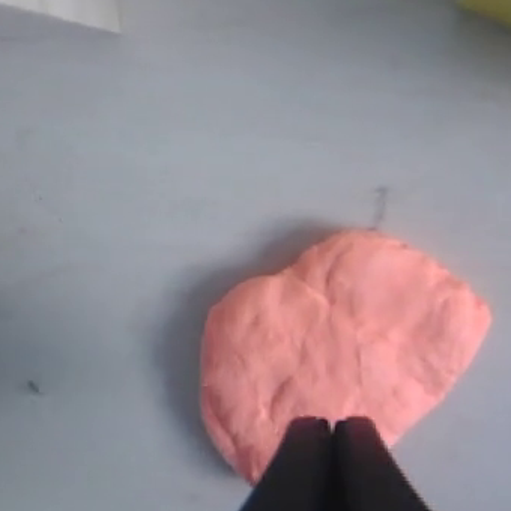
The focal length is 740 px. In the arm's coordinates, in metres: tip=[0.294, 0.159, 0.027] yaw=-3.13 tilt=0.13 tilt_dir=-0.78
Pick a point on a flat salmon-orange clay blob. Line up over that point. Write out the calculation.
Flat salmon-orange clay blob: at (352, 335)
Going straight down, the gripper lands at: (345, 388)
Error right in the image ≈ 0.001 m
Error up in the image ≈ 0.011 m
Image right, in the arm's axes = (cos(yaw), sin(yaw)) = (cos(-3.13), sin(-3.13)) = (-1.000, -0.012)
Image up, in the arm's axes = (-sin(yaw), cos(yaw)) = (0.012, -1.000)
Move = error right · image right + error up · image up = 0.001 · (-1.000, -0.012) + 0.011 · (0.012, -1.000) = (-0.001, -0.011) m
New position = tip + move = (0.294, 0.159) + (-0.001, -0.011) = (0.293, 0.148) m
Length of the move = √((-0.001)² + (-0.011)²) = 0.011 m
Lined up already (within 0.02 m)? 0.011 < 0.02, so yes
